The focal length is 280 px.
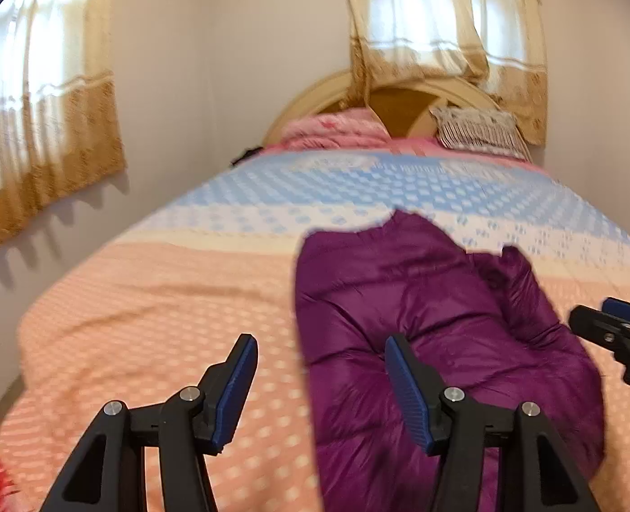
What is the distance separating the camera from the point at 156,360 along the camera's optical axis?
10.25 inches

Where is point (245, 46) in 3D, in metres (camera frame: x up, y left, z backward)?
(1.609, 0.539, -1.634)

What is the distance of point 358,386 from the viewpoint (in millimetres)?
163

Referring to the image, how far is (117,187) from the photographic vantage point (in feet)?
4.261

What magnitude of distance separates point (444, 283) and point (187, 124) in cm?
216.4

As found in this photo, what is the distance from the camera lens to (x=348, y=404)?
15.7 cm

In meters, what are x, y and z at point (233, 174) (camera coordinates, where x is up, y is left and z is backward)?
(0.333, 0.332, -1.065)

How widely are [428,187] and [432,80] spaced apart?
1238 millimetres

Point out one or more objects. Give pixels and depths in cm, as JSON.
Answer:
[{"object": "bed", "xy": [377, 189], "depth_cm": 72.4}]

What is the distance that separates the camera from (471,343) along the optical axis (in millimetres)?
160

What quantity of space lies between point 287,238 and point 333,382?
1.152 feet

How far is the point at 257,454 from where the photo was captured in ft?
0.576

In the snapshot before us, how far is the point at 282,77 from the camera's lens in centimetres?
171.5

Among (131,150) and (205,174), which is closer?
(131,150)

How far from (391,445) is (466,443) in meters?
0.100

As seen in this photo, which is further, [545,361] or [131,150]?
[131,150]

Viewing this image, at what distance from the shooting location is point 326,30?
4.758 ft

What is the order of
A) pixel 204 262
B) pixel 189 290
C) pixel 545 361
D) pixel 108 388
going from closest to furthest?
pixel 545 361
pixel 108 388
pixel 189 290
pixel 204 262
